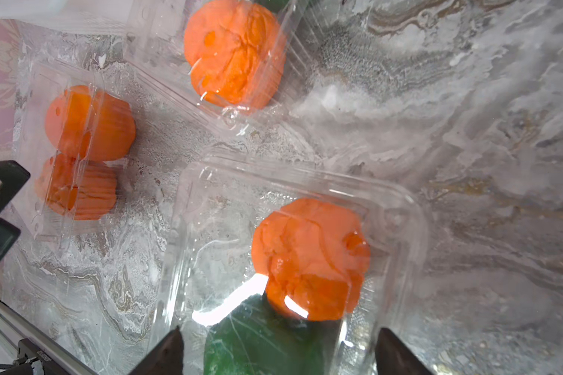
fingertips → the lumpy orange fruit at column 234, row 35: 158 millimetres
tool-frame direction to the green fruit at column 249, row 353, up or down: down
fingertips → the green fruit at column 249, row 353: 37 millimetres
